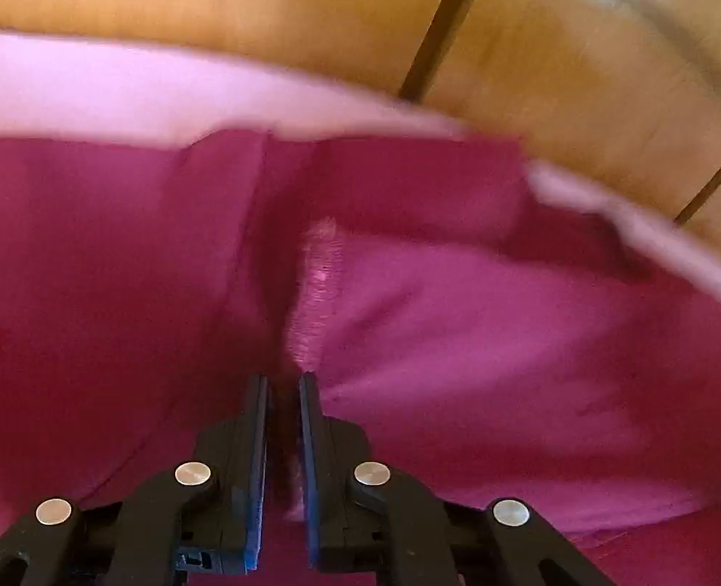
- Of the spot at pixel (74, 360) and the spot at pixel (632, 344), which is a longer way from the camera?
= spot at pixel (632, 344)
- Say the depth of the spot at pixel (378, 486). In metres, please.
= 0.080
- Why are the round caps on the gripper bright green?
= They're silvery, not green.
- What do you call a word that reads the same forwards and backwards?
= A word that reads the same in both directions is called a palindrome.
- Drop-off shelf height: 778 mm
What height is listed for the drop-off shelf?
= The drop-off shelf height is listed as 778 mm.
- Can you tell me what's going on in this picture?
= A black two-fingered gripper is held over a rumpled magenta cloth, with a pale curved edge and a wooden surface behind it.
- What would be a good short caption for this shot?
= Gripper reaching for folded fabric
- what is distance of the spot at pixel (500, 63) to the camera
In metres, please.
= 0.313
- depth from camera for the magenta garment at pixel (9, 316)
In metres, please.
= 0.125
